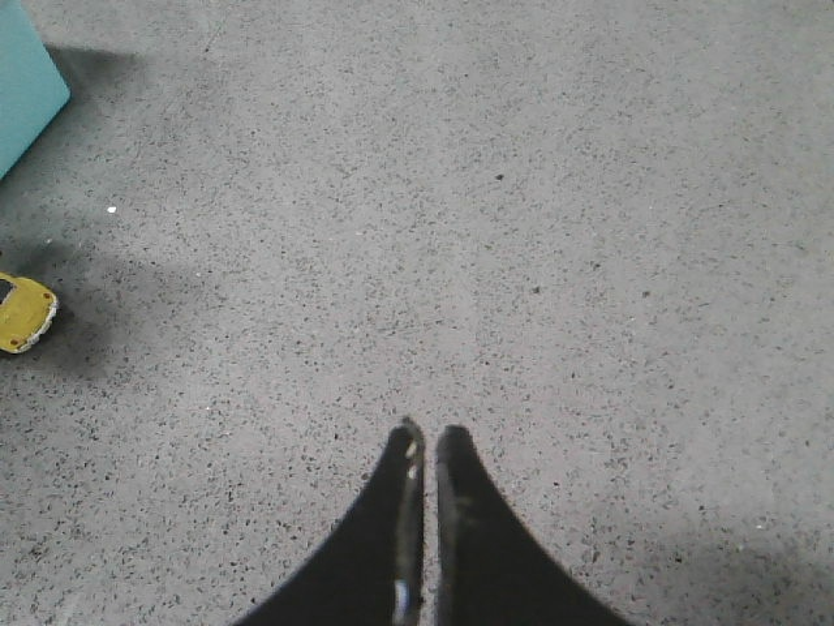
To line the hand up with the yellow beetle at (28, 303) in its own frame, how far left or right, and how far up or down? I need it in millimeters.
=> Move 230 millimeters left and 65 millimeters down.
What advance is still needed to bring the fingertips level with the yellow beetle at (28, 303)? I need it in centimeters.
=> 26.1 centimeters from the fingertips.
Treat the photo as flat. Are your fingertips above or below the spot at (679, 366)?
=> The fingertips appear below the spot at (679, 366) in the photo.
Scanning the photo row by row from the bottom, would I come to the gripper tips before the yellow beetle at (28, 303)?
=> Yes.
